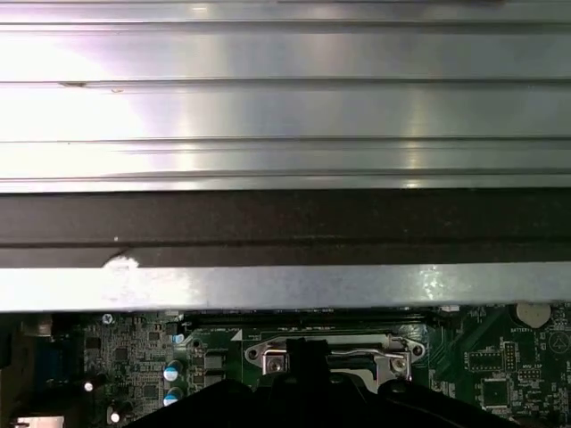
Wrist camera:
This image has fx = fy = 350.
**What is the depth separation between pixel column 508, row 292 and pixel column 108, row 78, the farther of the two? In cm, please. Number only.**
17.0

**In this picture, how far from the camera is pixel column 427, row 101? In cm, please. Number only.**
23.0

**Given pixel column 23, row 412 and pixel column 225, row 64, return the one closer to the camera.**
pixel column 23, row 412

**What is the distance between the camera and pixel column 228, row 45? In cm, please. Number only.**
22.8

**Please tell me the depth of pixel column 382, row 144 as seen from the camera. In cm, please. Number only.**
23.1

